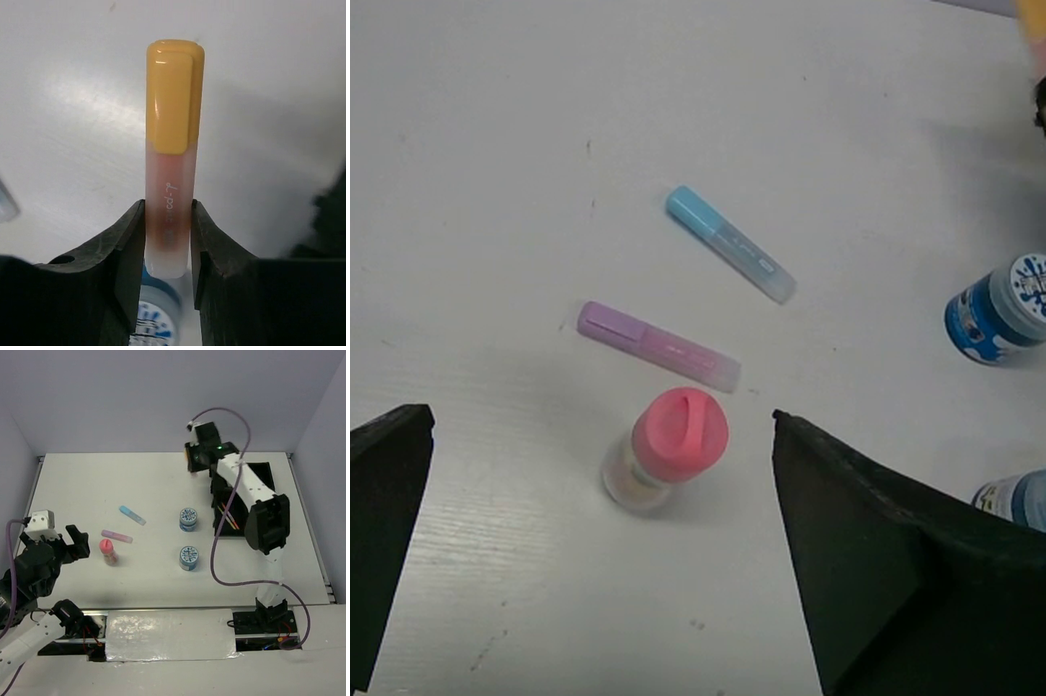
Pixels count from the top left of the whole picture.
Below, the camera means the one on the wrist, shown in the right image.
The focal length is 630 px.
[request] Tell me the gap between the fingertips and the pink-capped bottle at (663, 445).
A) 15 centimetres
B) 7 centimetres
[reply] A
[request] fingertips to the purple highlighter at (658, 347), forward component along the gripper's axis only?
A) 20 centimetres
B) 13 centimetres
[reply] A
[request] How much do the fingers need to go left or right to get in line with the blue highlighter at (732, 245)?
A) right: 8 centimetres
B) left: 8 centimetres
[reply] A
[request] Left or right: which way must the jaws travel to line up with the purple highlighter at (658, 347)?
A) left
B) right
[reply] B
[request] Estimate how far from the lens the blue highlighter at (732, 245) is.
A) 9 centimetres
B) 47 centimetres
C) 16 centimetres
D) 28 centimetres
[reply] B
